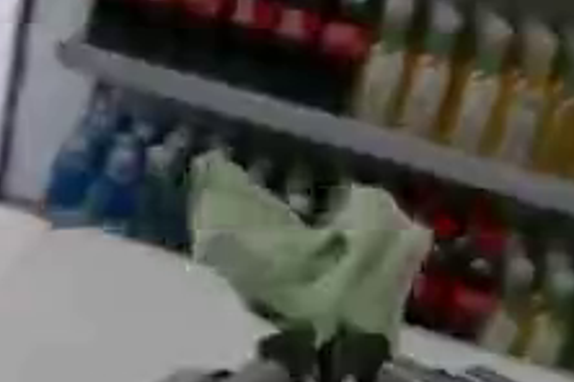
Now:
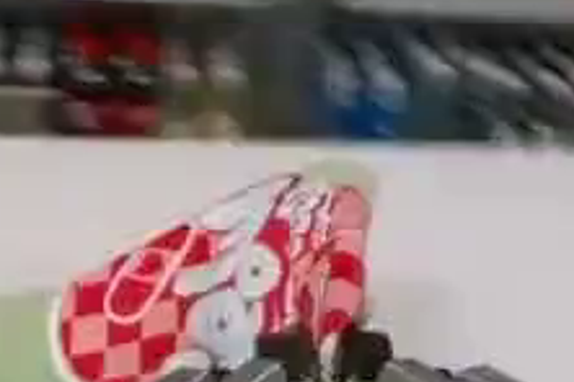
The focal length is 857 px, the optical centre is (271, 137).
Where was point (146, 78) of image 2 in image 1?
[482, 263]
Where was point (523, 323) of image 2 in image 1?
out of view
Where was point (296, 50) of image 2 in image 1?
out of view
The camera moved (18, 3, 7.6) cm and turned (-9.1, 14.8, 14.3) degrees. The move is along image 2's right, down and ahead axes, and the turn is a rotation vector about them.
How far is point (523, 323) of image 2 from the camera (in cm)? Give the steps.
Match in image 1: out of view, so can't triangulate
Estimated depth ≈ 42.6 cm
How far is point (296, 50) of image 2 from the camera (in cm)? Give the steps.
Match in image 1: out of view, so can't triangulate
Estimated depth ≈ 123.4 cm
